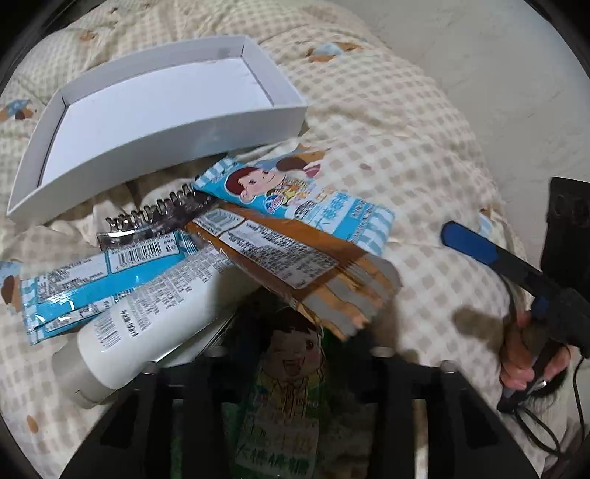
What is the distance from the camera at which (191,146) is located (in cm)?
13.6

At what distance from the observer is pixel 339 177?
14.6 centimetres

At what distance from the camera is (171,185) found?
16.1 cm

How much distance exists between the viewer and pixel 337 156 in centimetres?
14.9

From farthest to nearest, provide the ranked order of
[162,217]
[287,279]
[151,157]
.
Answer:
1. [162,217]
2. [151,157]
3. [287,279]

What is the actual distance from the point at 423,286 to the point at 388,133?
0.379 ft

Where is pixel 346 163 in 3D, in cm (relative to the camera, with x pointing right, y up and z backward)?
(3.3, 6.1, -14.6)

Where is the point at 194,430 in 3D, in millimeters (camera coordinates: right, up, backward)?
(-28, -48, -42)

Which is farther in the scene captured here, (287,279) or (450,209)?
(450,209)

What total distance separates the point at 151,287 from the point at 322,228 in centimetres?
9.1

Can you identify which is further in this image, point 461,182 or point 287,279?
point 461,182

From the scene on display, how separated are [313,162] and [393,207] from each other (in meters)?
0.064

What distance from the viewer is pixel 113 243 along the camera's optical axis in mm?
130

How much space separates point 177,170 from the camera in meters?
0.162

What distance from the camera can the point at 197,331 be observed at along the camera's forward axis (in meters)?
0.097

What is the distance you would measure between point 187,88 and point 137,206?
14.1 centimetres

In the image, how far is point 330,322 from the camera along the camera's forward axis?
62 millimetres

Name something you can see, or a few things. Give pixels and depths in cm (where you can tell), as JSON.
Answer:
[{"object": "green snack packet", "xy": [288, 405]}, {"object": "empty white box", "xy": [148, 111], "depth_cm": 15.5}, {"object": "white tube", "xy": [148, 324], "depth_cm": 7.9}, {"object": "blue snack packet", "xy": [295, 195], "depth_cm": 13.2}, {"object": "brown snack packet", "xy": [288, 258], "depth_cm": 8.5}]
